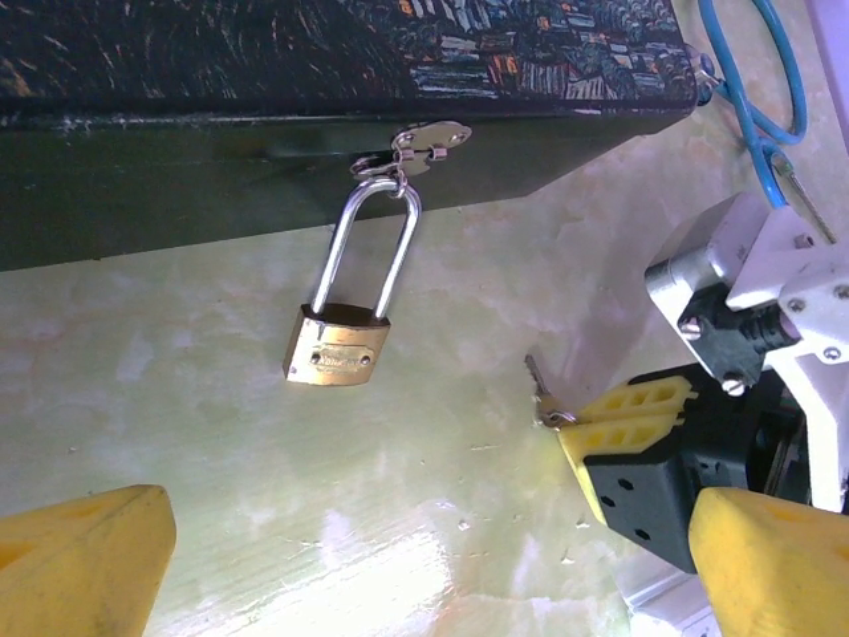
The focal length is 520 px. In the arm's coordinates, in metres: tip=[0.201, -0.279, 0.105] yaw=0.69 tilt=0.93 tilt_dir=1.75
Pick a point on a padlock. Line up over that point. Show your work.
Padlock: at (337, 339)
Going straight down, the gripper lands at: (277, 468)
Error right in the picture ≈ 0.008 m
Error up in the picture ≈ 0.040 m
Picture right, in the arm's axes = (cos(yaw), sin(yaw)) = (cos(0.69), sin(0.69)) = (0.771, 0.637)
Picture up, in the arm's axes = (-sin(yaw), cos(yaw)) = (-0.637, 0.771)
Move = error right × picture right + error up × picture up = 0.008 × (0.771, 0.637) + 0.040 × (-0.637, 0.771) = (-0.019, 0.036) m
New position = tip + move = (0.201, -0.279) + (-0.019, 0.036) = (0.182, -0.243) m
Distance to move = √((-0.019)² + 0.036²) = 0.041 m
Lined up to begin with (within 0.02 m)? 0.041 ≥ 0.02, so no
